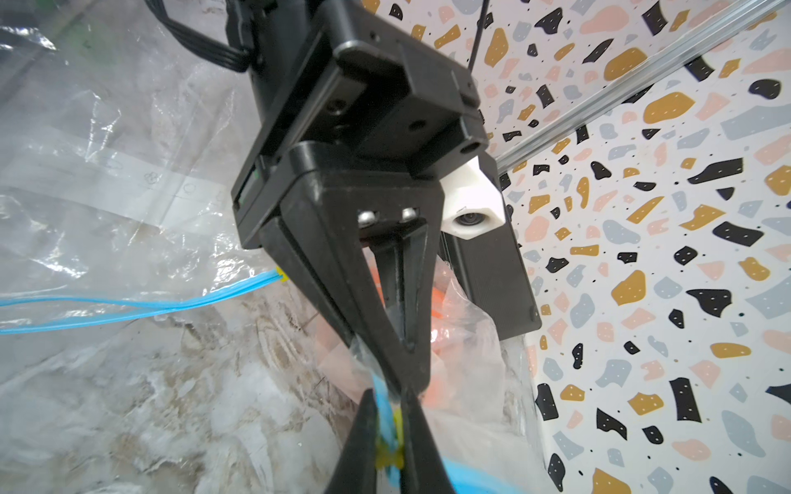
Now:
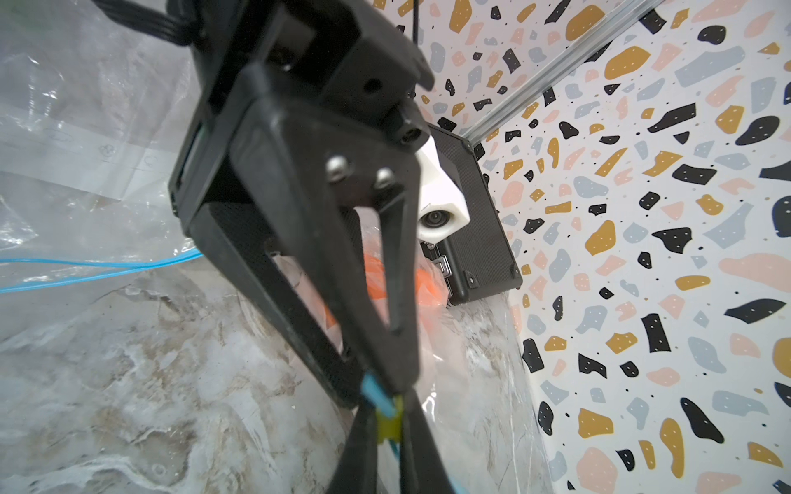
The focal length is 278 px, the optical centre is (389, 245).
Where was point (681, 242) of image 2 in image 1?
[719, 305]
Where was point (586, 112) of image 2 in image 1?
[621, 154]
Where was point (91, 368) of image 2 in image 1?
[116, 393]
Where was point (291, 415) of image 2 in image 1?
[297, 452]
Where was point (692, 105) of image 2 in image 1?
[739, 160]
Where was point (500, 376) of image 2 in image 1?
[511, 422]
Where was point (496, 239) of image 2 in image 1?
[516, 274]
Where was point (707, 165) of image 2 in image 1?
[753, 226]
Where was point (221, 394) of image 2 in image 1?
[232, 426]
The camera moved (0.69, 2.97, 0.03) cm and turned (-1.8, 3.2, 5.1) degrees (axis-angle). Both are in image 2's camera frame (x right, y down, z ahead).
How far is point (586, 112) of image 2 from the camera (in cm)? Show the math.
Match in image 1: (621, 154)
Lens distortion: small, but non-square pixels can throw off triangulation
Depth ≈ 56.8 cm
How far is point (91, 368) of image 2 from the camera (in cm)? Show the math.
Match in image 1: (116, 393)
Lens distortion: small, but non-square pixels can throw off triangulation
Depth ≈ 17.9 cm
